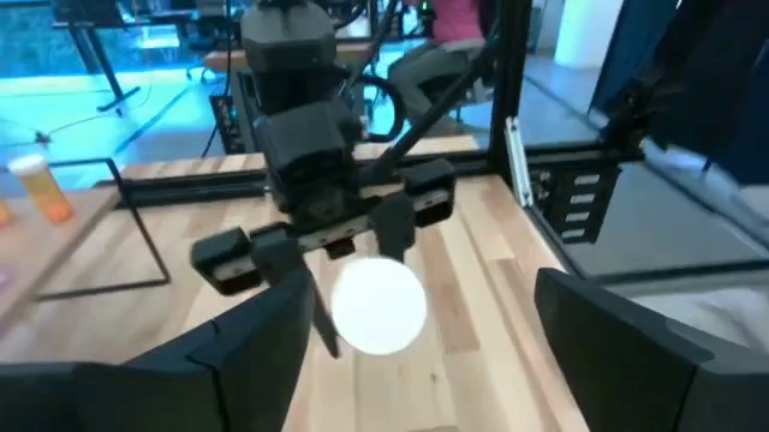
How far left/right must the TCP travel to sit in line with the white-capped orange bottle at pixel (x=28, y=167)? Measure in m.
0.335 metres to the left.
What's the forward offset of the white-capped orange bottle at pixel (x=28, y=167) from the fingertips along the tool axis? Measure in m.
0.244 metres.
